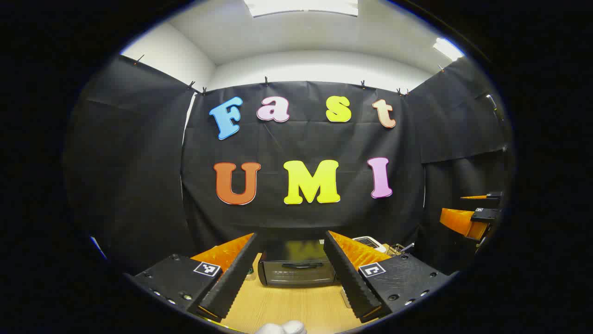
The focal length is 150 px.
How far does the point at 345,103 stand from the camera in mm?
885

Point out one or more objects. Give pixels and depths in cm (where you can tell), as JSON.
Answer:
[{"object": "electric oven", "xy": [297, 268], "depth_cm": 37.5}, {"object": "wooden table", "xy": [287, 305]}]

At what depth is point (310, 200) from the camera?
0.821 m

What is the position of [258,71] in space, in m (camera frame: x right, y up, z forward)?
(-0.324, 0.996, 0.993)

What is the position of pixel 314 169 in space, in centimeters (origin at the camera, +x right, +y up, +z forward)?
(11.4, 1.2, 85.1)

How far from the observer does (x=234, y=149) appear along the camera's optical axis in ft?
2.761

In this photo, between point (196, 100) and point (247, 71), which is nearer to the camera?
point (196, 100)

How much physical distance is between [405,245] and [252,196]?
44.02 inches

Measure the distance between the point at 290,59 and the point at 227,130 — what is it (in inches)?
39.08

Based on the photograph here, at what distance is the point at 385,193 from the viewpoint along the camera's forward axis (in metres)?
0.808

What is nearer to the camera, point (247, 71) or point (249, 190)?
point (249, 190)

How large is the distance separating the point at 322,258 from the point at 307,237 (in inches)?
15.18

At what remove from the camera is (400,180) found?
31.13 inches

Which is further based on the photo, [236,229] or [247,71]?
[247,71]

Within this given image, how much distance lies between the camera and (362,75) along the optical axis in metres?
0.920

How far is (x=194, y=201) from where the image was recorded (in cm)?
77.0

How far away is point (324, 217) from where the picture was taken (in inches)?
31.45

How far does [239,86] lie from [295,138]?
2.118 feet
